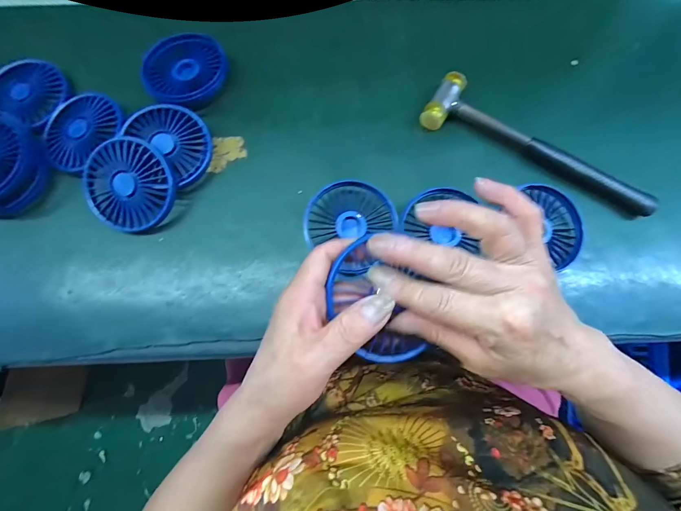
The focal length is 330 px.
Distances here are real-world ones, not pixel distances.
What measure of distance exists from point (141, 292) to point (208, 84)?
0.230 metres

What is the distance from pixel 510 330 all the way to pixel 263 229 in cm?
23.7

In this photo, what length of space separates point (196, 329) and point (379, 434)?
19.3 cm

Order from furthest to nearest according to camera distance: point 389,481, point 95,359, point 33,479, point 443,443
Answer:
point 33,479 → point 95,359 → point 443,443 → point 389,481

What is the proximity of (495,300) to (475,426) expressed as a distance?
0.342 ft

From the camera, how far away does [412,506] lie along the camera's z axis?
17.5cm

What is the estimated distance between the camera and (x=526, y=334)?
0.566ft

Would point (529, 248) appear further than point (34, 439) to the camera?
No

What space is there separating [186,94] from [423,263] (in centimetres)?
31.6

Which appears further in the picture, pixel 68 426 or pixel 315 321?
pixel 68 426

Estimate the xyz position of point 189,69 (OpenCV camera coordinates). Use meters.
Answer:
(-0.163, -0.201, 0.351)

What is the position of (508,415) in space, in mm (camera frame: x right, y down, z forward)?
(120, 114, 233)

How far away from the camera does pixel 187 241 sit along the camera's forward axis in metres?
0.327

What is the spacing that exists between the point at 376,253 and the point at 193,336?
0.696 feet

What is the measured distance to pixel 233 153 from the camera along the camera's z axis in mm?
348

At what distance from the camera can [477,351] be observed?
7.65 inches

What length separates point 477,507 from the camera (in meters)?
0.174

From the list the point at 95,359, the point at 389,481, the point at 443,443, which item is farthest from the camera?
the point at 95,359

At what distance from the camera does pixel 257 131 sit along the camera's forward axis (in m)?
0.354

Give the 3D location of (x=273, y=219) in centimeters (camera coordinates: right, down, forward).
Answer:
(-6.7, -3.6, 32.7)

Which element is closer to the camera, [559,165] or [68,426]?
[559,165]

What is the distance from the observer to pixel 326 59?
1.213ft

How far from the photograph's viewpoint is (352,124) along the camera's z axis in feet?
1.187
